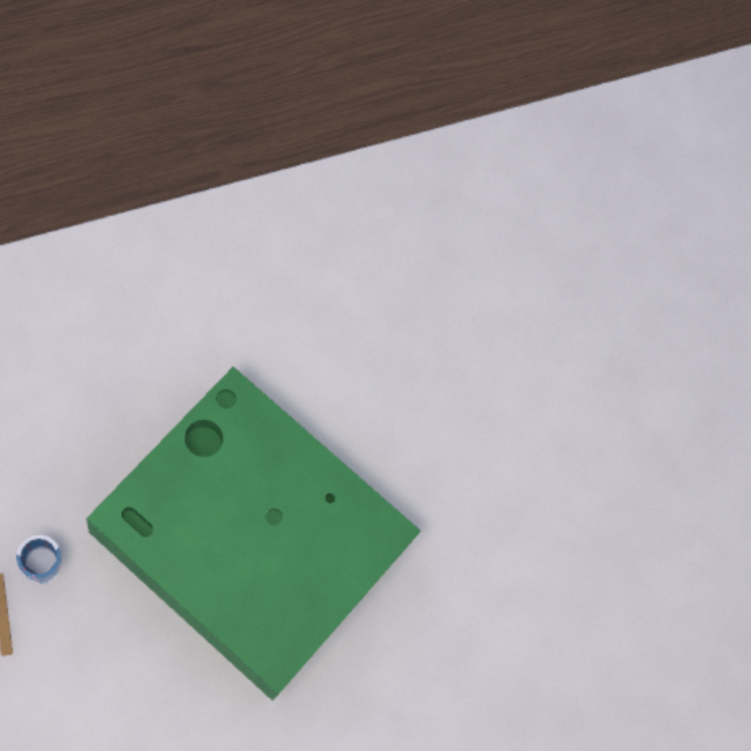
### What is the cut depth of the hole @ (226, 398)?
About 0.007 metres

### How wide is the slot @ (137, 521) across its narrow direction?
About 0.013 metres

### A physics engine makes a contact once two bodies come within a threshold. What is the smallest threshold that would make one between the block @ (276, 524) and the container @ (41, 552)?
About 0.030 metres

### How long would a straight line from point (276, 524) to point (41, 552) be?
About 0.203 metres

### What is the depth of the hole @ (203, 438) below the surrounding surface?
About 0.024 metres

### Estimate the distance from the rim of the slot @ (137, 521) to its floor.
About 0.015 metres

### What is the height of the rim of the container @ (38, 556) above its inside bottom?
About 0.035 metres

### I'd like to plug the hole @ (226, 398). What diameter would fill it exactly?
About 0.017 metres

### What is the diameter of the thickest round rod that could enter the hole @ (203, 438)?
About 0.032 metres

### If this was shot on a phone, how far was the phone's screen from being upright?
About 70 deg

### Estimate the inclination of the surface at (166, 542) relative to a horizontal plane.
About 0 deg

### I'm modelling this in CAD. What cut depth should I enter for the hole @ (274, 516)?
About 0.006 metres

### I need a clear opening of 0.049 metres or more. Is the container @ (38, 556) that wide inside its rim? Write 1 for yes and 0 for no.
0

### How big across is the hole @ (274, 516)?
About 0.014 metres

